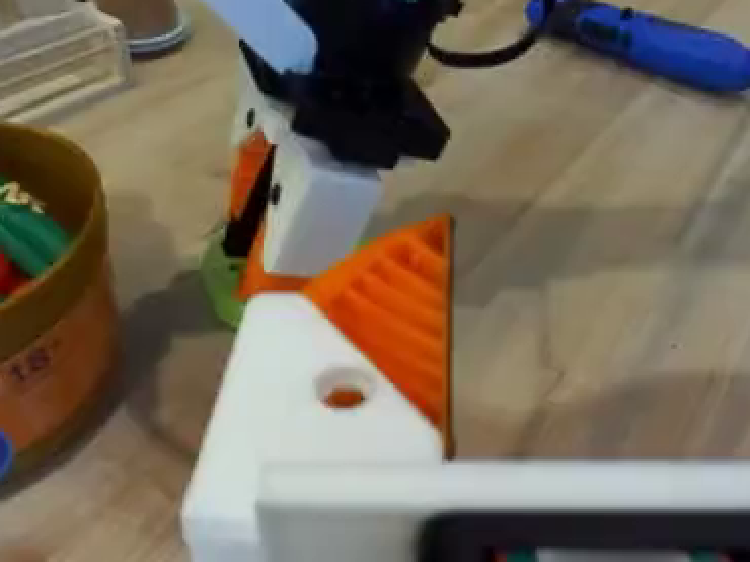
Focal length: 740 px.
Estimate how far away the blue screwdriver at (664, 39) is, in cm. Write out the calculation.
Physical size ≈ 4.4 cm
Edge pixels: (656, 73), (670, 20)
Size in the image = √((670 − 656)² + (73 − 20)²) = 55 px
Depth = focal length × physical size / size in the image = 740 × 4.4 / 55 = 59.2 cm
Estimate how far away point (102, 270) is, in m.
0.295
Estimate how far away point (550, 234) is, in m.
0.452
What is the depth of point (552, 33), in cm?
67.0
